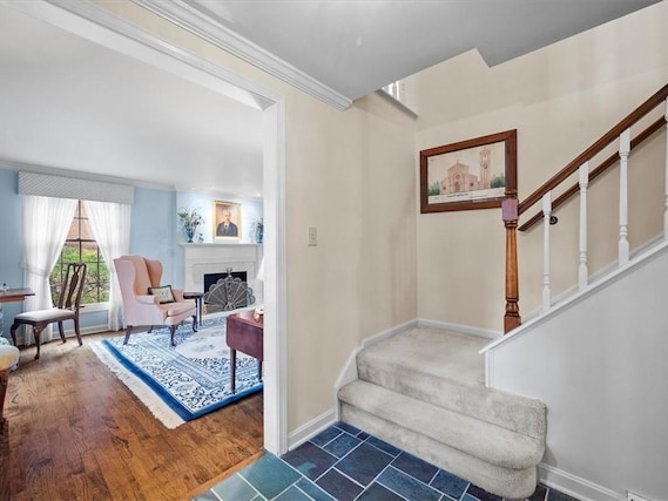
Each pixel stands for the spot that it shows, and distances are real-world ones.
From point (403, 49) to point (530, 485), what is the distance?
7.25ft

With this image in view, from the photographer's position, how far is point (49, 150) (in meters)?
3.27

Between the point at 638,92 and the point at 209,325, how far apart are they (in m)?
5.15

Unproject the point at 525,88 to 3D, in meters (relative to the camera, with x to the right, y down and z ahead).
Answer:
(1.45, -1.24, 2.47)

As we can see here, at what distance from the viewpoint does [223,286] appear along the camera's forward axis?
19.0 feet

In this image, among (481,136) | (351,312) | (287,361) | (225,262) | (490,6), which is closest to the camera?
(490,6)

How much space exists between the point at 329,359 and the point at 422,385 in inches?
23.3

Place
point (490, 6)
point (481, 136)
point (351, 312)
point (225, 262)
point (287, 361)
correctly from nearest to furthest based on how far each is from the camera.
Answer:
point (490, 6) → point (287, 361) → point (351, 312) → point (481, 136) → point (225, 262)

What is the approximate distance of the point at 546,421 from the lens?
1600 mm

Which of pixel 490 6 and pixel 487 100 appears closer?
pixel 490 6

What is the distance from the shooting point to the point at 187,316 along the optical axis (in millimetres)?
4081

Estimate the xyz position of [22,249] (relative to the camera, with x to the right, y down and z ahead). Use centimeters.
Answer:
(-404, -2, 385)

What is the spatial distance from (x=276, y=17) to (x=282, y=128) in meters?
0.52

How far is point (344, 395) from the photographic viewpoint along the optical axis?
2.09 meters

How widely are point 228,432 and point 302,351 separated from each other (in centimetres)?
76

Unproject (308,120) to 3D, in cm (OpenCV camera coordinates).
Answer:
(-17, -81, 193)

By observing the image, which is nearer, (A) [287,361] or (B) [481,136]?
(A) [287,361]

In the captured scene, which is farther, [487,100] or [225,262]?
[225,262]

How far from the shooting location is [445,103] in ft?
9.28

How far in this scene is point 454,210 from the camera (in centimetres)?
281

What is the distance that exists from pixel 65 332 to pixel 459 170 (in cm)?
541

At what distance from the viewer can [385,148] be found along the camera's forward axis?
2.58 metres

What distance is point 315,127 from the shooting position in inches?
77.9
